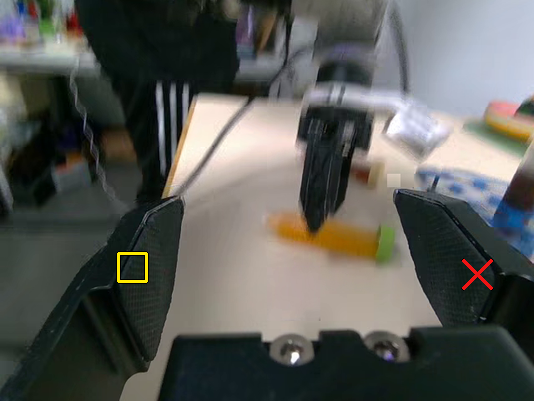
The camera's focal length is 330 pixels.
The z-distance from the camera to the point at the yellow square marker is 6.6 cm.
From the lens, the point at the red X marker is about 6.6 cm away.
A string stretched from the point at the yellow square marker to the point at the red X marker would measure 6.9 cm.
